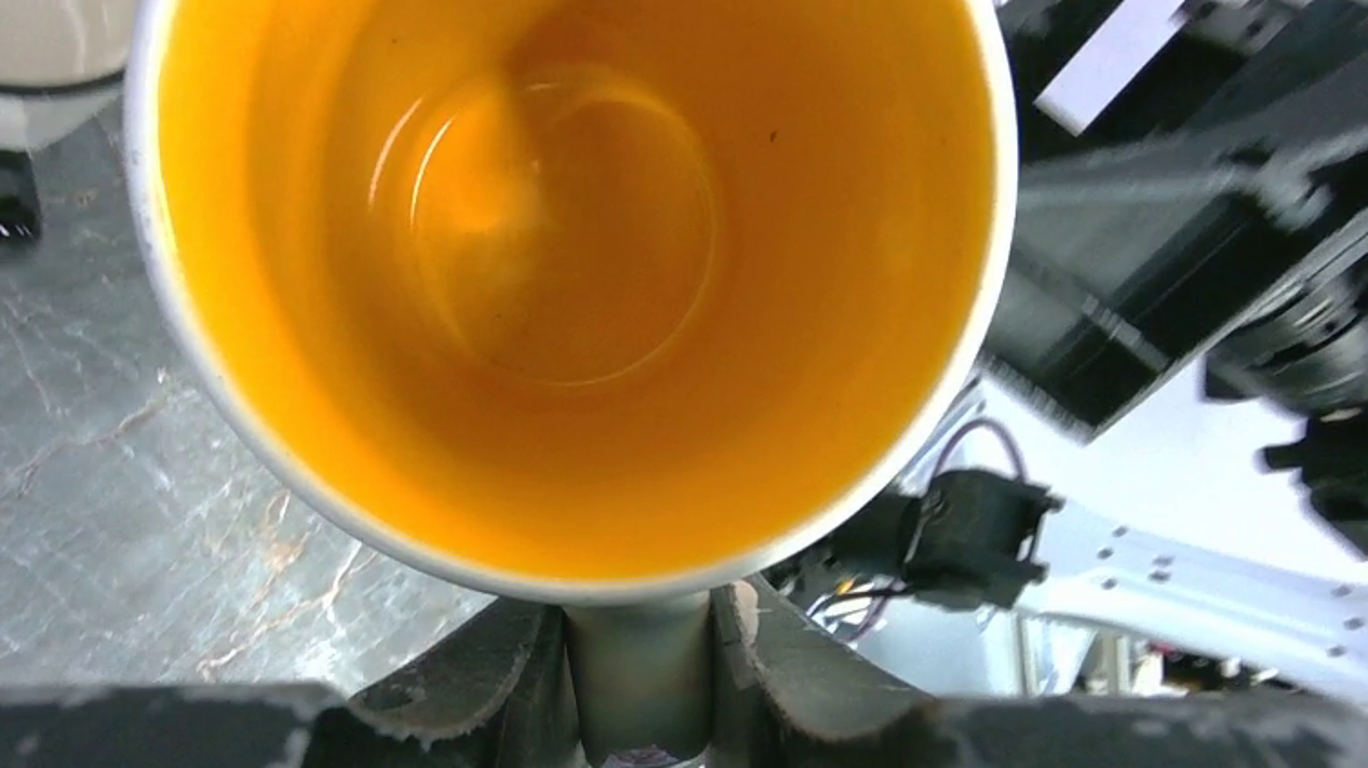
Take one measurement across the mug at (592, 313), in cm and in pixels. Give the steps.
Real size ~ 8.1 cm
Edges: (166, 313), (991, 313)
Apparent size = 991 - 166 = 825 px
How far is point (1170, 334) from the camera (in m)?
0.172
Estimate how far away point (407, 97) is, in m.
0.118
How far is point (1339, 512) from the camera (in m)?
0.261
